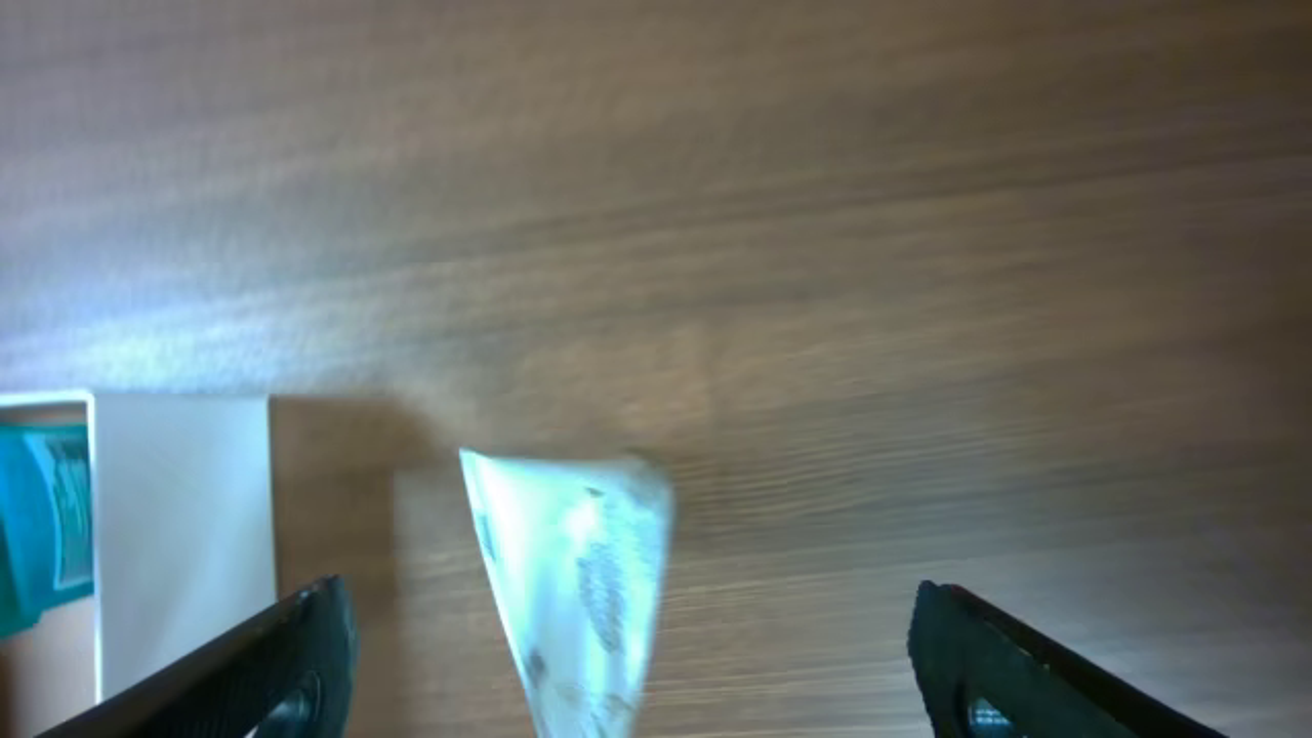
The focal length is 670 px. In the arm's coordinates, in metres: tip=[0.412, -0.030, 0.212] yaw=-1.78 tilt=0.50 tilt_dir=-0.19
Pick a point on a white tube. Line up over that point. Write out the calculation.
White tube: pixel (570, 515)
Where the gripper would land: (656, 472)
Error right in the picture ≈ -0.042 m
Error up in the picture ≈ -0.021 m
Picture right, in the arm's axes = (cos(yaw), sin(yaw)) = (cos(-1.78), sin(-1.78)) = (-0.208, -0.978)
Picture up, in the arm's axes = (-sin(yaw), cos(yaw)) = (0.978, -0.208)
Move = error right · picture right + error up · picture up = -0.042 · (-0.208, -0.978) + (-0.021) · (0.978, -0.208) = (-0.012, 0.045) m
Goal = tip + move = (0.412, -0.030) + (-0.012, 0.045) = (0.400, 0.015) m
Length of the move = √((-0.012)² + 0.045²) = 0.047 m
Lined up before the move (within 0.02 m)? 0.047 ≥ 0.02, so no
